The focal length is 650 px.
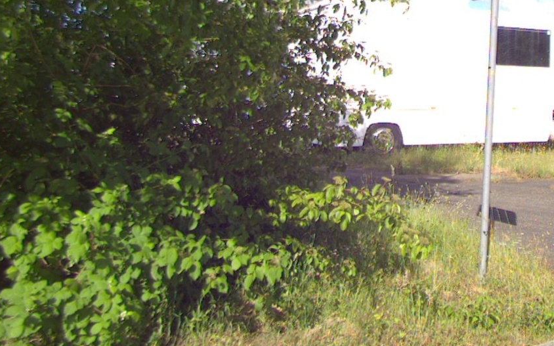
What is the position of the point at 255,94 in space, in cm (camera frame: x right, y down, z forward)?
(-12, -46, 397)

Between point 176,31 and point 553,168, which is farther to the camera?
point 553,168

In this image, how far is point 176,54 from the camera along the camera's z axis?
3.19 meters

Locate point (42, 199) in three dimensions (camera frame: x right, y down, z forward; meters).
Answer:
(-1.41, 0.14, 4.40)

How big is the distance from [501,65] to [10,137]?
13.8 metres

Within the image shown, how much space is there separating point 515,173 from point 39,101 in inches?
381

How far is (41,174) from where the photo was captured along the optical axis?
157 inches

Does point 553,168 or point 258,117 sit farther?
point 553,168

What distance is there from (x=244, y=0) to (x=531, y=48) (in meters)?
16.3

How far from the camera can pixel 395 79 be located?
15.0 meters

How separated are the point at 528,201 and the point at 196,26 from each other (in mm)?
7012

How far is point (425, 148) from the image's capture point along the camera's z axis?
47.8ft

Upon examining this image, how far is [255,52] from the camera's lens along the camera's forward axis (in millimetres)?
3574

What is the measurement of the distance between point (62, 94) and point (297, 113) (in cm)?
197

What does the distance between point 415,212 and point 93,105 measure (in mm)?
3216

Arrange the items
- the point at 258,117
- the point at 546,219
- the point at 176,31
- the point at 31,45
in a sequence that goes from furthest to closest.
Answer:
the point at 546,219
the point at 258,117
the point at 31,45
the point at 176,31

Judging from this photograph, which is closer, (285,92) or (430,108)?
(285,92)

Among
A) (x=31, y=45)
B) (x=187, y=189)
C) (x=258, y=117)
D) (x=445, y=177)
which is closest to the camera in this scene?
(x=187, y=189)

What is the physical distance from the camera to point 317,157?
6117 millimetres

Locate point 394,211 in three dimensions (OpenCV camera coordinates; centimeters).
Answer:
(118, 37, 643)

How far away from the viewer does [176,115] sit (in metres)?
4.76

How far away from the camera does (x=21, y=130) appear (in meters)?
4.21

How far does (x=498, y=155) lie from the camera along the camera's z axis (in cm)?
1402
